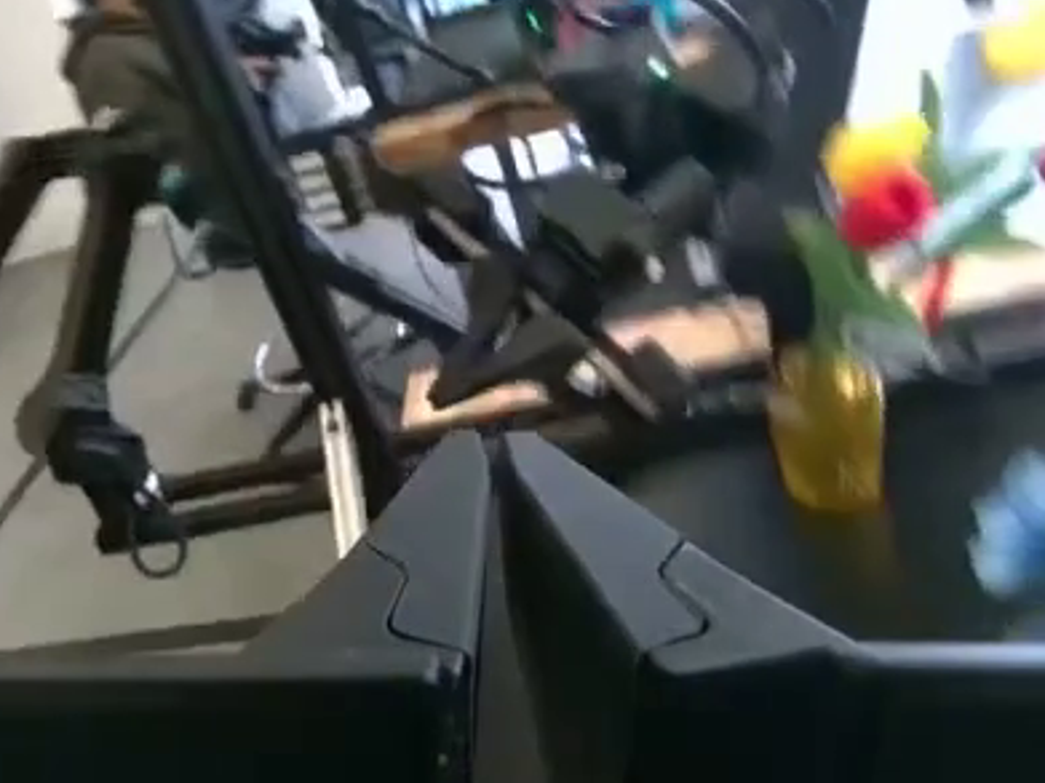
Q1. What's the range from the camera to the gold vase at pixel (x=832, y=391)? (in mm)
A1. 551 mm

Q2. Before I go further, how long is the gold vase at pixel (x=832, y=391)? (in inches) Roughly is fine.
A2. 4 in

